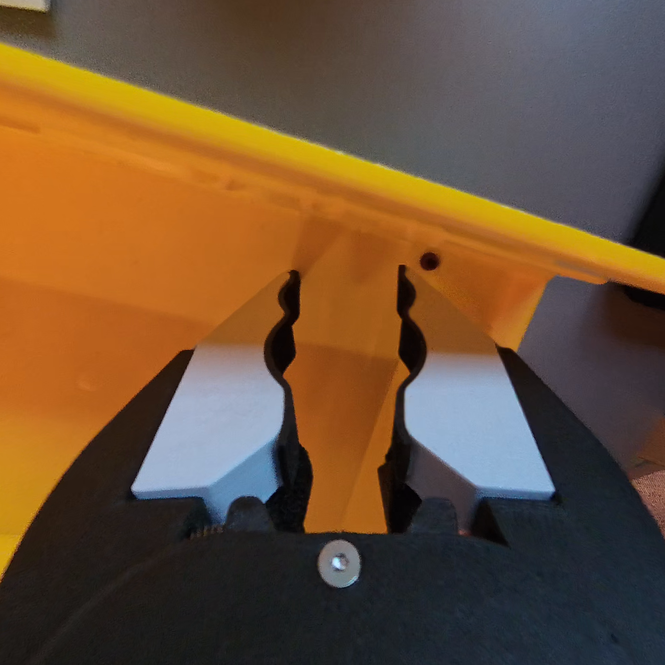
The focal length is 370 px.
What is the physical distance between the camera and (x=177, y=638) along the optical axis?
0.156 feet

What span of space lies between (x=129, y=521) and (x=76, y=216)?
0.397ft

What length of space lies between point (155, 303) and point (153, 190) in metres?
0.044

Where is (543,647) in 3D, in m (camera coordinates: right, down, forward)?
(0.025, 0.036, 0.044)

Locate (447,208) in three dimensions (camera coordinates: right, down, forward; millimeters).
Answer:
(20, -22, 61)

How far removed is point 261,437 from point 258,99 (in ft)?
0.391

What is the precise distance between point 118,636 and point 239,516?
0.061 ft

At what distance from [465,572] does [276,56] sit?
154mm

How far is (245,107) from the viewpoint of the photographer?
0.130m

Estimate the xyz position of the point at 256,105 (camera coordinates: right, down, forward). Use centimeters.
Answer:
(-2.7, -8.3, 13.0)

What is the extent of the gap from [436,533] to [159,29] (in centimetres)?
16.2

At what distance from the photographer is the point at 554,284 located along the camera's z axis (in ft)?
0.562

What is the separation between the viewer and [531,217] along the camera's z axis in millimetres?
63

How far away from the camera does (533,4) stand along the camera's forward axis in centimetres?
12.5

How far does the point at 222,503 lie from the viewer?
6.8 centimetres

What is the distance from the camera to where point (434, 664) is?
44mm

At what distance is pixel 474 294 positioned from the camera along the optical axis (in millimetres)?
163

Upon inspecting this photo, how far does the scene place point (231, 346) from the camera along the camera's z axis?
9.7 centimetres
